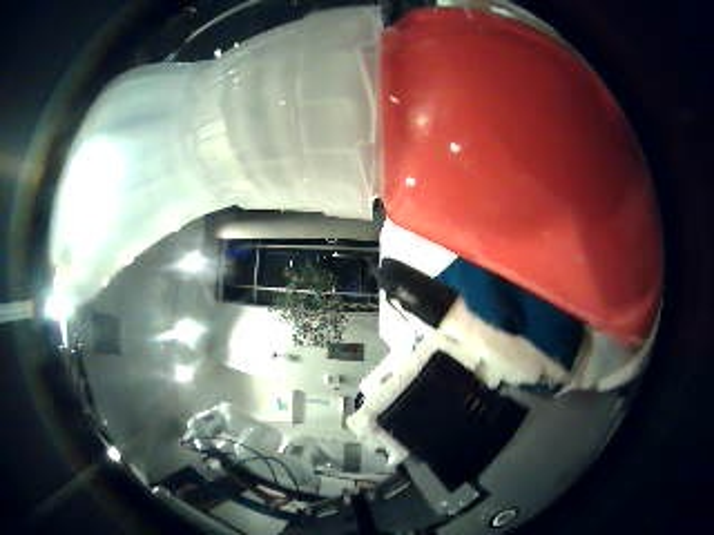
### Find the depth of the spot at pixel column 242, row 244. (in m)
around 3.884 metres

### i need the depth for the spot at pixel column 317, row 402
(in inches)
around 111.3 inches

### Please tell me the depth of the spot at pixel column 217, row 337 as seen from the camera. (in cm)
around 307.5 centimetres

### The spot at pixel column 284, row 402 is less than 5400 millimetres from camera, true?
yes

